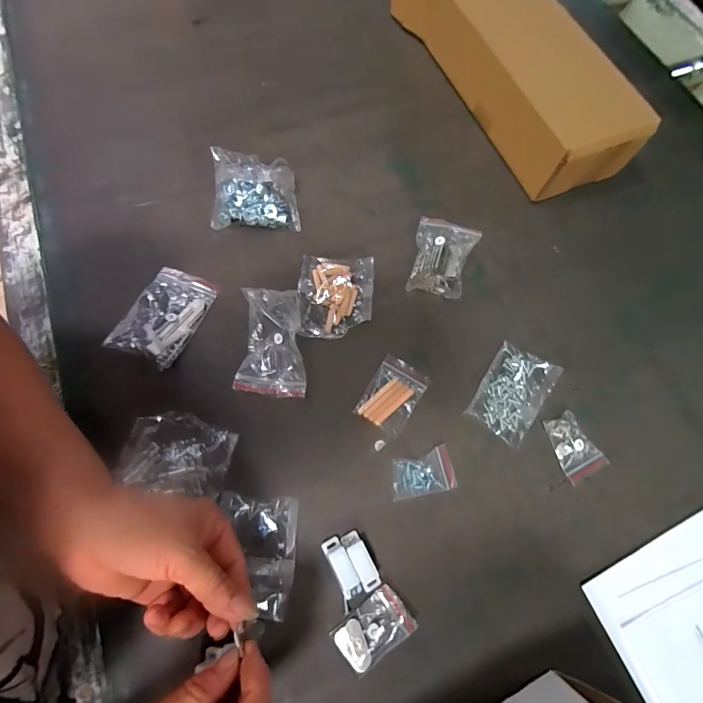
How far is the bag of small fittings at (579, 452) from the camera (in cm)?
35.8
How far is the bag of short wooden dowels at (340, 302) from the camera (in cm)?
40.2
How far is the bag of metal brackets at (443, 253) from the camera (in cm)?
41.8
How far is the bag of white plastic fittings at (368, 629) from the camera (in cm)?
30.5
